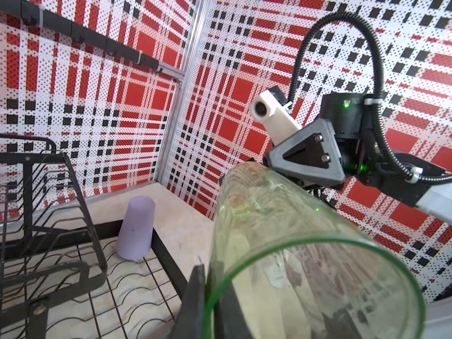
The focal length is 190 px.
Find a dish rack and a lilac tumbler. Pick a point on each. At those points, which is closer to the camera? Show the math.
Dish rack: at (12, 215), depth ≈ 51.2 cm
Lilac tumbler: at (133, 246), depth ≈ 46.2 cm
Depths: 46.2 < 51.2
Answer: lilac tumbler
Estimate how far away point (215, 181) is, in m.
0.806
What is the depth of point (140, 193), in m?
0.771
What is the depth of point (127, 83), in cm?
60.9
